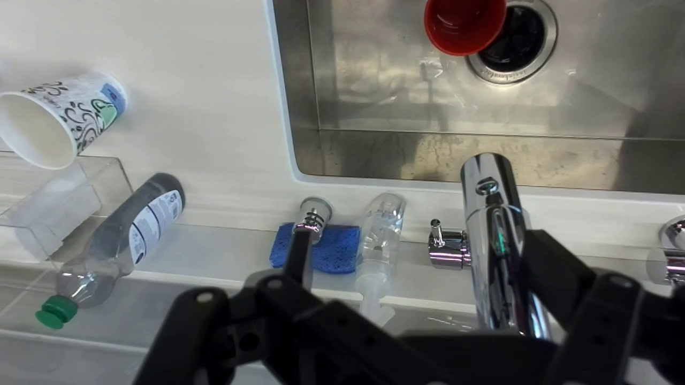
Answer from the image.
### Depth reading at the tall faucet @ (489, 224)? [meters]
0.190 m, roughly.

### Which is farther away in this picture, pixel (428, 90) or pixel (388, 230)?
Pixel (428, 90) is farther.

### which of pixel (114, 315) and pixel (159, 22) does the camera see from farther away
I'd go with pixel (114, 315).

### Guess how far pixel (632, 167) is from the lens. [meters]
Looks like 0.549 m.

